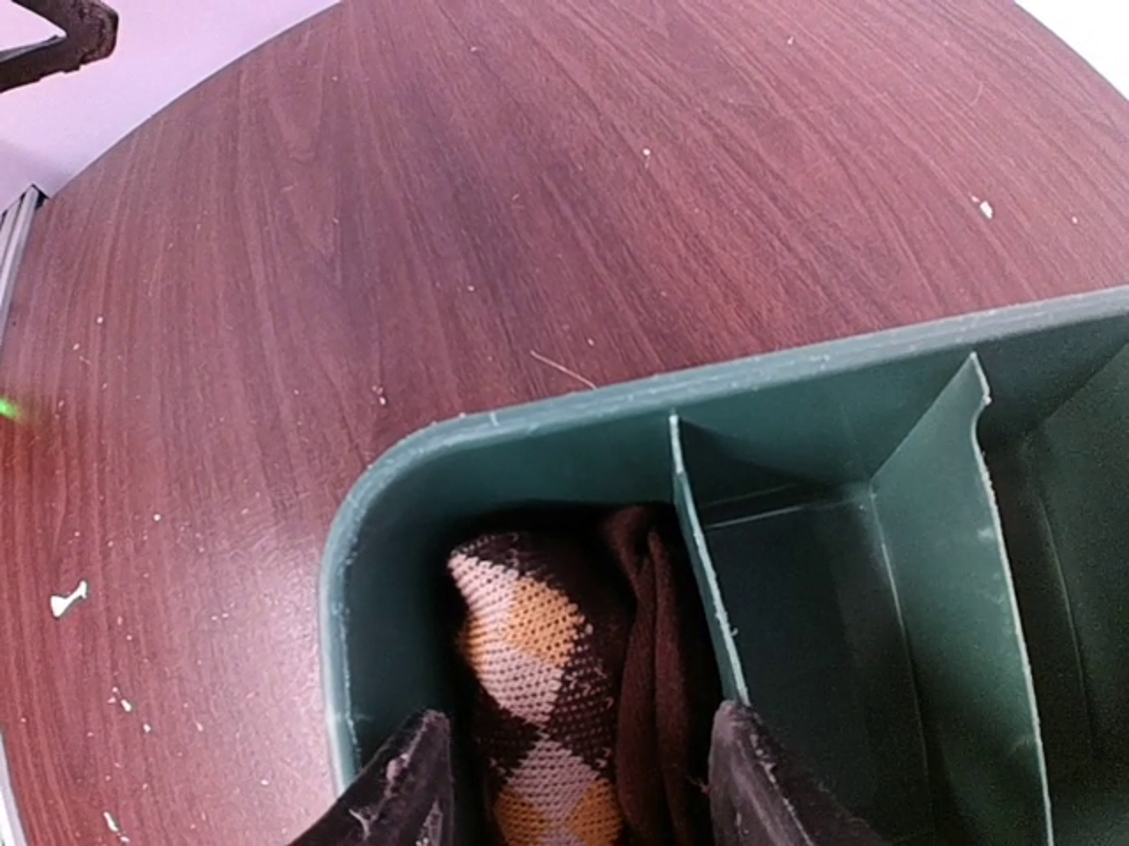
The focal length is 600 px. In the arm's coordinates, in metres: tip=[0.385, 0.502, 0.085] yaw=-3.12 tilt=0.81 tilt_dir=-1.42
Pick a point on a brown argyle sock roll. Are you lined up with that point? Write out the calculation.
Brown argyle sock roll: at (586, 642)
Going straight down, the gripper lands at: (591, 731)
Error right in the image ≈ -0.001 m
Error up in the image ≈ 0.018 m
Image right, in the arm's axes = (cos(yaw), sin(yaw)) = (cos(-3.12), sin(-3.12)) = (-1.000, -0.022)
Image up, in the arm's axes = (-sin(yaw), cos(yaw)) = (0.022, -1.000)
Move = error right × image right + error up × image up = -0.001 × (-1.000, -0.022) + 0.018 × (0.022, -1.000) = (0.001, -0.018) m
Target = tip + move = (0.385, 0.502) + (0.001, -0.018) = (0.386, 0.484) m
Distance to move = √(0.001² + (-0.018)²) = 0.018 m
Lined up (within 0.02 m)? 0.018 < 0.02, so yes
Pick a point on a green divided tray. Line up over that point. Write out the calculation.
Green divided tray: at (900, 501)
Going straight down, the gripper lands at: (591, 731)
Error right in the image ≈ 0.079 m
Error up in the image ≈ 0.048 m
Image right, in the arm's axes = (cos(yaw), sin(yaw)) = (cos(-3.12), sin(-3.12)) = (-1.000, -0.022)
Image up, in the arm's axes = (-sin(yaw), cos(yaw)) = (0.022, -1.000)
Move = error right × image right + error up × image up = 0.079 × (-1.000, -0.022) + 0.048 × (0.022, -1.000) = (-0.078, -0.050) m
Target = tip + move = (0.385, 0.502) + (-0.078, -0.050) = (0.307, 0.452) m
Distance to move = √((-0.078)² + (-0.050)²) = 0.093 m
Lined up before moving (within 0.02 m)? 0.093 ≥ 0.02, so no
